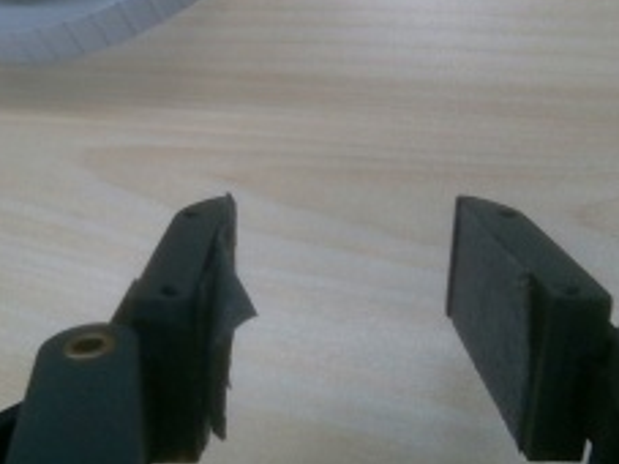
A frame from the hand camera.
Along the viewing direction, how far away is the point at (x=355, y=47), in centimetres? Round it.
Roughly 18 cm.
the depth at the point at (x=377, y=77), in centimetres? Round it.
18 cm, roughly.
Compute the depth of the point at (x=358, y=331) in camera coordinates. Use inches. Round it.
Maybe 6 in.
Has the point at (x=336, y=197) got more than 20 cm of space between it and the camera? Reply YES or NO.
NO
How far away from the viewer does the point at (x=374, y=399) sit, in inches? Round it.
I'd estimate 5 in.
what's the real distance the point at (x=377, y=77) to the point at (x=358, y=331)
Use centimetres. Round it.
It comes to 8 cm.
